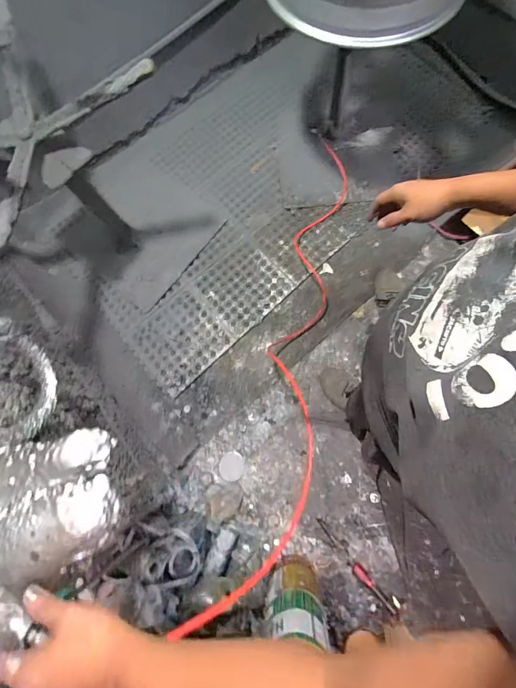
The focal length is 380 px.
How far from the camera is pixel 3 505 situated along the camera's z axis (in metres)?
0.555

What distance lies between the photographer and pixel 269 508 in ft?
4.532

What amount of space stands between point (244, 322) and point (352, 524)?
0.762 metres

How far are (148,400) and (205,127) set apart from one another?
3.902 ft

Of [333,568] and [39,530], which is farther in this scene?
[333,568]

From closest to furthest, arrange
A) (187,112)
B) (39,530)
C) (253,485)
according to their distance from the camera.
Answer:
1. (39,530)
2. (253,485)
3. (187,112)

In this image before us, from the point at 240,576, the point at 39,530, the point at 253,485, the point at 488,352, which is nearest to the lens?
the point at 488,352

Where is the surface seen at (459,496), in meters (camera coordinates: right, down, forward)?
(0.126, 0.090, 0.248)

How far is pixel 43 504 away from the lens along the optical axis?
1.759 ft

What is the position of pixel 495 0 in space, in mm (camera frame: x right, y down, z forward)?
(776, -1121, 992)

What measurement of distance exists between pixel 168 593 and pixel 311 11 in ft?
4.716

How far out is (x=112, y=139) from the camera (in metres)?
1.552

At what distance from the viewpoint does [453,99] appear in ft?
4.506

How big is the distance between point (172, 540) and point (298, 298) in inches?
33.55

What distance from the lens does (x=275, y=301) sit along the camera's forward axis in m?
1.456

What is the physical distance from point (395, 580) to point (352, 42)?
1.522m

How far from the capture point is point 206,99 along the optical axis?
1.566 metres

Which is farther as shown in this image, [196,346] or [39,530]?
[196,346]

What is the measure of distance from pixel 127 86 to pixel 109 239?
0.717 meters

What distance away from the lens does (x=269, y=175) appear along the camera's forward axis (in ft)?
4.899

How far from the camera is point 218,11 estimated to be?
119.4cm

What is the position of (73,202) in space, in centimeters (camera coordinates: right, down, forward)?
(-78.9, -61.8, 156.6)

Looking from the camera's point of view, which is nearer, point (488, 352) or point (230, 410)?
point (488, 352)
